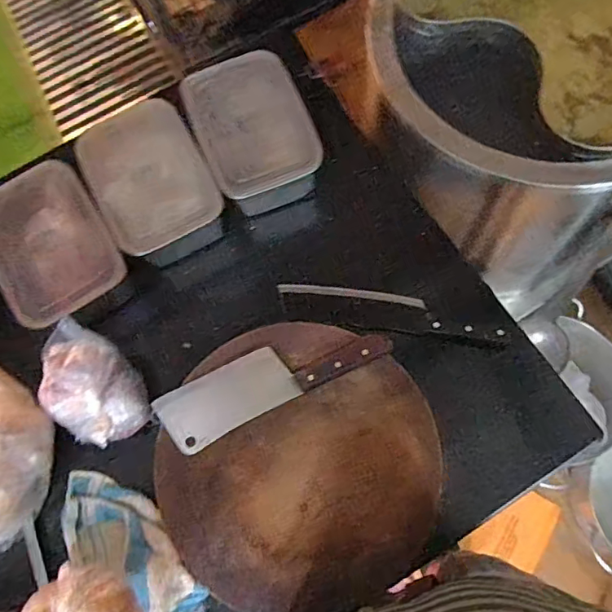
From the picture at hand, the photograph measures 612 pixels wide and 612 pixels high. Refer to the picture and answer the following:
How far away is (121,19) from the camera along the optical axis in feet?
5.869

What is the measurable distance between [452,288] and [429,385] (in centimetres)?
13.8

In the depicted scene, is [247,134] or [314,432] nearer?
[314,432]

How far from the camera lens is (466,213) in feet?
2.562

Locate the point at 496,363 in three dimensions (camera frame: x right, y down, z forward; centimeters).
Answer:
(24.7, 7.5, 66.3)

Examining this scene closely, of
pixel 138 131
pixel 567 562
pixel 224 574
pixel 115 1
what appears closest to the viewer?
pixel 224 574

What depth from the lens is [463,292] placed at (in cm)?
68.5

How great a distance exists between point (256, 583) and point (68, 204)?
1.711 ft

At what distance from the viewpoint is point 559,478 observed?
47.10 inches

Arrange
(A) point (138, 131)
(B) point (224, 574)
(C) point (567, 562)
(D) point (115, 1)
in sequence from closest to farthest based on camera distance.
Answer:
1. (B) point (224, 574)
2. (A) point (138, 131)
3. (C) point (567, 562)
4. (D) point (115, 1)

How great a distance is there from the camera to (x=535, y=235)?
0.985 meters

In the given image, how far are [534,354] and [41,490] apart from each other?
2.108 feet

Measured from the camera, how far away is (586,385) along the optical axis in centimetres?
116.7

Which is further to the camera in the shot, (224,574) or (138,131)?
(138,131)

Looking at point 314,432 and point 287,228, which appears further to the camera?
point 287,228

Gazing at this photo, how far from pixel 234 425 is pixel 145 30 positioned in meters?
1.669

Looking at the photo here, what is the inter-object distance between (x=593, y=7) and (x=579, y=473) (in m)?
0.964

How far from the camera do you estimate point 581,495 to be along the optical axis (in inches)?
46.67

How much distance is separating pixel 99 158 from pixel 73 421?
341 millimetres

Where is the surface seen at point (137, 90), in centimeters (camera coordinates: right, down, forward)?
(-56.9, -72.9, 172.5)

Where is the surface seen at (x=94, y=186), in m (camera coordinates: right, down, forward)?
(-0.278, -0.158, 0.673)

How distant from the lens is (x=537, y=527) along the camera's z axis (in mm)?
1185

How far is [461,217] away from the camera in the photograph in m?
0.782
